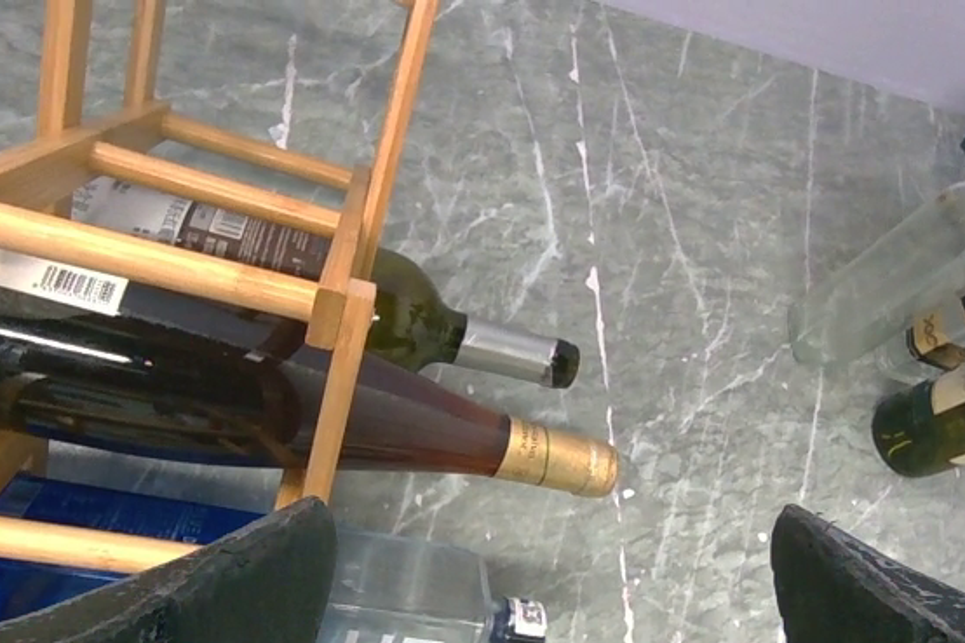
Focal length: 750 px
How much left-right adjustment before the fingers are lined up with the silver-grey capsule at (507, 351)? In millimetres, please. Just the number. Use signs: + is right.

-37

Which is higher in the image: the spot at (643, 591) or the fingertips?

the fingertips

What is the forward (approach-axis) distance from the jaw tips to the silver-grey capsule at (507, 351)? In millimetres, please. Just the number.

213

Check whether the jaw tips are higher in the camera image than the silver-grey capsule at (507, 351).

no

